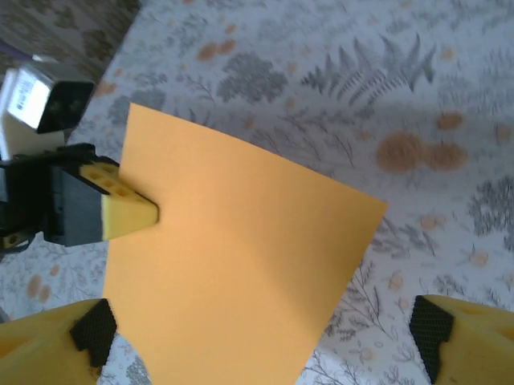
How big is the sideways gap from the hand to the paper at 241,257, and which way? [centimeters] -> 1.2 centimeters to the left
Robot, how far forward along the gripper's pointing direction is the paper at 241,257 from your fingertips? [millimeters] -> around 95 millimeters
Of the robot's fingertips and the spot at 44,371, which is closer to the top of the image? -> the robot's fingertips
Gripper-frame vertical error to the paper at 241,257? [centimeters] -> 5.1 centimeters down
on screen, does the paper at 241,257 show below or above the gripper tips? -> above
